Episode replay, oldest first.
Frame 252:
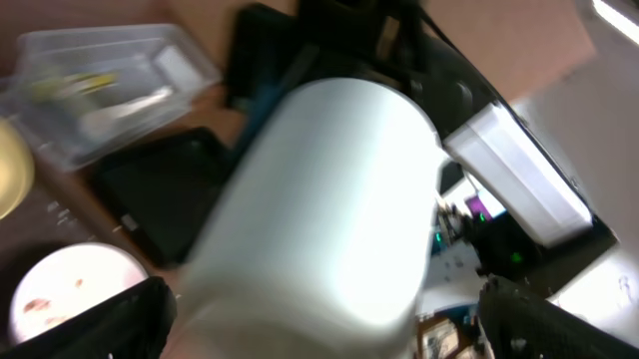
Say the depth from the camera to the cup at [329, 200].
0.085 metres

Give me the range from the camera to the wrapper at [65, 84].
0.456 metres

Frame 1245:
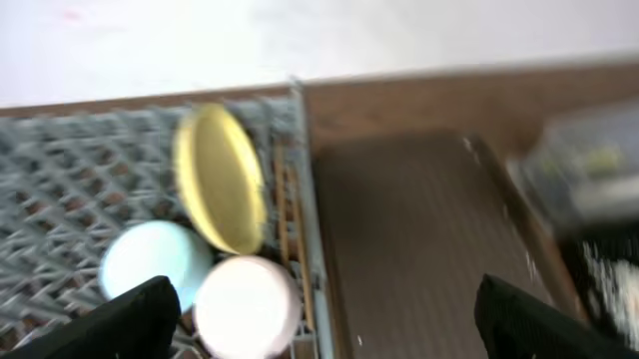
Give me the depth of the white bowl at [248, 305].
0.332 metres

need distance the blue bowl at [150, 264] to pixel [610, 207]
0.625 metres

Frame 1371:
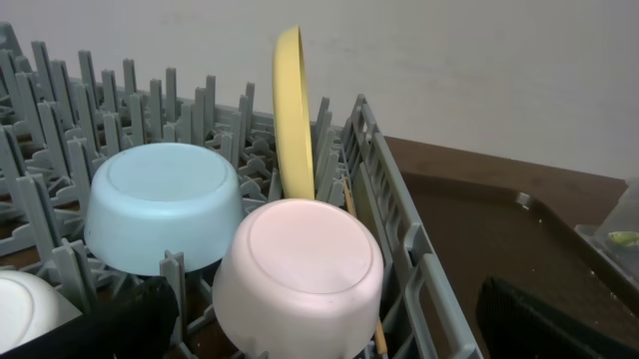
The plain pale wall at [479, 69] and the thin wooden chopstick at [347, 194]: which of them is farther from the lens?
the plain pale wall

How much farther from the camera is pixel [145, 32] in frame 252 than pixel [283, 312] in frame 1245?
0.235 metres

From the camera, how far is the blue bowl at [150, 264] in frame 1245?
0.351 metres

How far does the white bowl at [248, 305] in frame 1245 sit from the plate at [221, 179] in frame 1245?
0.160 metres

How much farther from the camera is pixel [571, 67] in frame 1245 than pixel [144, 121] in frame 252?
0.093 metres

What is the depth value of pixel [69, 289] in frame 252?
0.351 metres

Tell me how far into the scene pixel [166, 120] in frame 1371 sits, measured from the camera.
0.461 metres

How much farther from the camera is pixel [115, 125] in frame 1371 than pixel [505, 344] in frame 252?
0.215 metres

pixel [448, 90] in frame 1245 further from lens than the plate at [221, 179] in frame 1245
yes

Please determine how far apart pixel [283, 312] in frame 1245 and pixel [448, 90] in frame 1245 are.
0.509 metres

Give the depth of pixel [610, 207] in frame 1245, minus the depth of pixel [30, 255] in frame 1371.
0.215 metres

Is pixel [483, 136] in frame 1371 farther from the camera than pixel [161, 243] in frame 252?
yes

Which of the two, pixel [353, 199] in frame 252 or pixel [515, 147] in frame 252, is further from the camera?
pixel [515, 147] in frame 252

